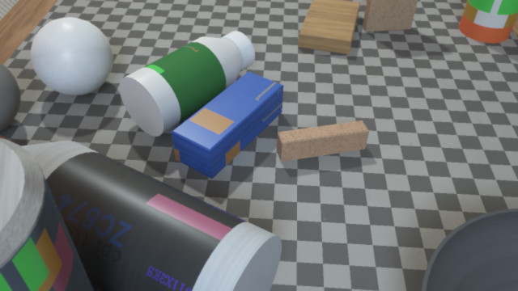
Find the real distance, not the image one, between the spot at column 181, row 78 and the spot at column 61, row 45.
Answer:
3.4 in.
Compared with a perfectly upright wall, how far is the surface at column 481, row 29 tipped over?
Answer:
1 deg.
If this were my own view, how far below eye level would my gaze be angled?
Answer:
43 deg.
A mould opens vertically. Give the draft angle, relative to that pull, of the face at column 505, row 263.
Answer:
56 deg.
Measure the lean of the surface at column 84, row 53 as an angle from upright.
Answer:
29 deg.
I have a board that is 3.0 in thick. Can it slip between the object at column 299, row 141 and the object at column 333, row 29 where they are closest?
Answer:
Yes.
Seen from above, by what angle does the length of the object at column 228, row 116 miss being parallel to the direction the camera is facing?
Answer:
34 deg.
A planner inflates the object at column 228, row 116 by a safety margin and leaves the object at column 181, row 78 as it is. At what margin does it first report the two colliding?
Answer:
0.2 in.
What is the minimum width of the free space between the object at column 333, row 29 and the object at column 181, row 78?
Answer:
2.5 in.
